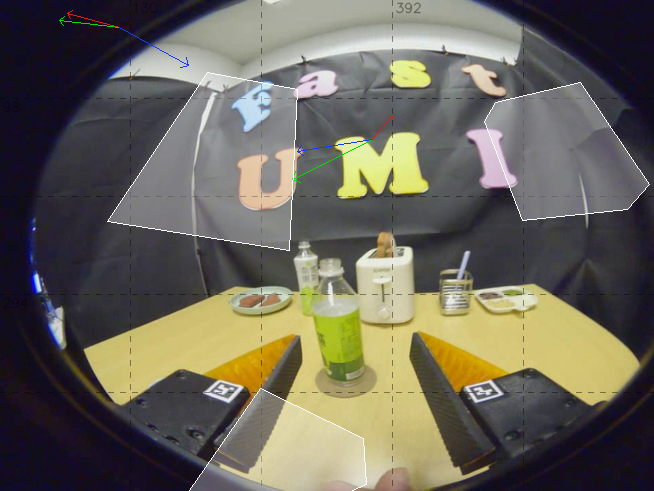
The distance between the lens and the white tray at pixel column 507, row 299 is 14.6 inches.
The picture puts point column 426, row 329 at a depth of 14.8 inches.
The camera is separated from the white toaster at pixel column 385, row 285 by 16.5 inches.
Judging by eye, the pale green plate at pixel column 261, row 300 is 23.6 inches from the camera.
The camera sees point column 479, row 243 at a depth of 23.2 inches.
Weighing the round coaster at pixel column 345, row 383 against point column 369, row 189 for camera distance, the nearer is the round coaster at pixel column 345, row 383.
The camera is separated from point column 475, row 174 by 22.3 inches.
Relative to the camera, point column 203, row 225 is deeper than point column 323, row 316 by 27.7 inches.
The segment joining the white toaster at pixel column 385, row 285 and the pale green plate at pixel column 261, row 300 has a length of 14.6 inches.
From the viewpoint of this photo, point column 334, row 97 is 28.0 inches away.
